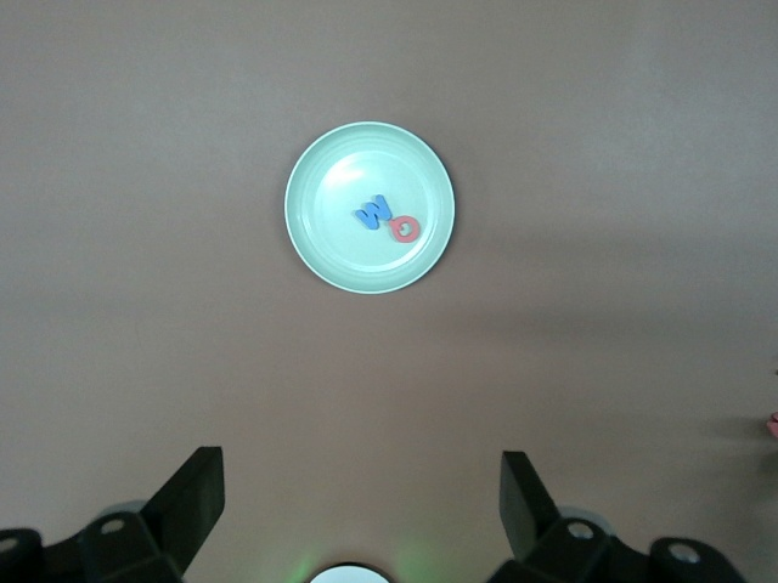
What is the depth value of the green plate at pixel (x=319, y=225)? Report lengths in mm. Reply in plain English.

Around 574 millimetres.

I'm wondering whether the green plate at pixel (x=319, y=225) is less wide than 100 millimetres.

No.

